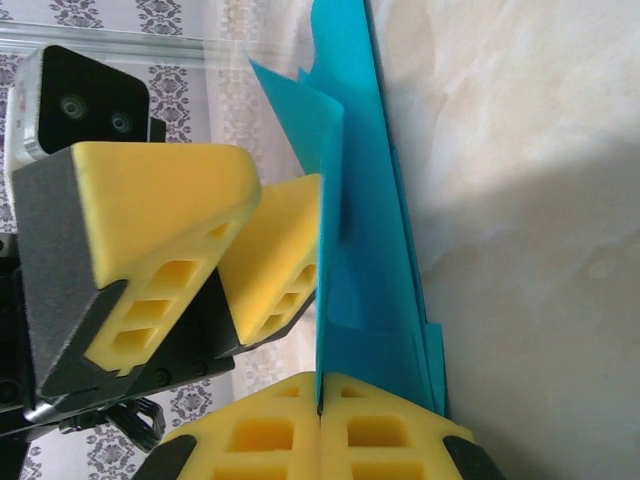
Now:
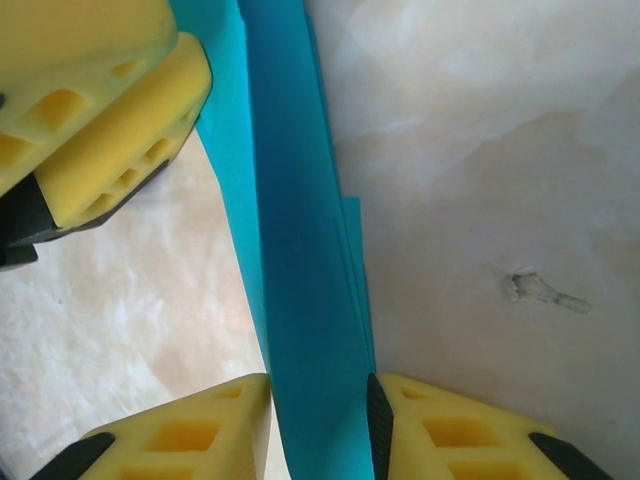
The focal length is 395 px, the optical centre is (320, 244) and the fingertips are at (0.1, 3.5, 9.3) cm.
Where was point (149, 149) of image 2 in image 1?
[299, 275]
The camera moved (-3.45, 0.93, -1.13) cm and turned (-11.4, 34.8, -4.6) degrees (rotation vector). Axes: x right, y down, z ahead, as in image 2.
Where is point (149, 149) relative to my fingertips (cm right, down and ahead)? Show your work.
In image 1: (299, 275)
Lens distortion: small
Without the rotation = (299, 275) rotated by (11.4, -34.8, 4.6) degrees = (12, 177)
Shift in x = 12 − 149 = -137 px
Pixels from centre = 12 − 320 = -308 px
Depth = (focal length × move right − pixels from centre × move ahead) ÷ shift = (395 × (-3.45) − (-308) × (-1.13)) ÷ (-137) = (-1362.75 − 348.04) ÷ (-137) = -1710.79 ÷ (-137) = 12.5 cm
Right of the camera = (x − centre x) × depth ÷ focal length = (149 − 320) × 12.5 ÷ 395 = -5.4 cm
Down from the camera = (y − centre y) × depth ÷ focal length = (149 − 244) × 12.5 ÷ 395 = -3.0 cm
Offset = (right, down, depth) − fingertips = (-5.4, -3.0, 12.5) − (0.1, 3.5, 9.3) = (-5.5, -6.5, 3.2) cm
If I closed now, would that point be between the fingertips? no
